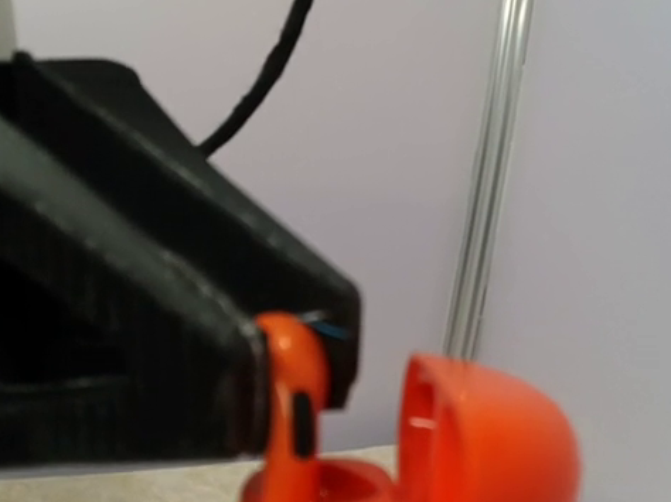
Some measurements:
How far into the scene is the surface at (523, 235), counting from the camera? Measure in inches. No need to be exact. 35
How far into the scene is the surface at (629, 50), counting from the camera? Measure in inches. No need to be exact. 30
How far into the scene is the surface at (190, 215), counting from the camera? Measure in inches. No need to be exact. 4
